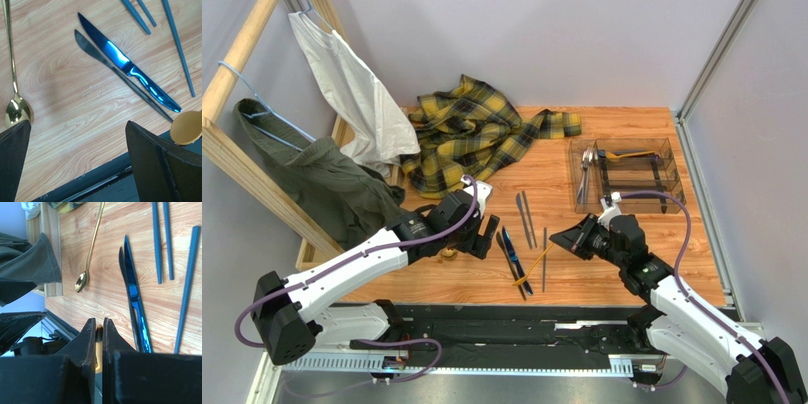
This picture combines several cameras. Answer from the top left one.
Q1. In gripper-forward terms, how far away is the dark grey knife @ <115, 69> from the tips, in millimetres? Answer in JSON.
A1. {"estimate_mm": 132}

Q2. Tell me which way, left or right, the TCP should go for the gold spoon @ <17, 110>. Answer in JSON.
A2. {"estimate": "left"}

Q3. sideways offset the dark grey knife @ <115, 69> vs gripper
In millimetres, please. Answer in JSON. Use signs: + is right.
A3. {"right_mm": 55}

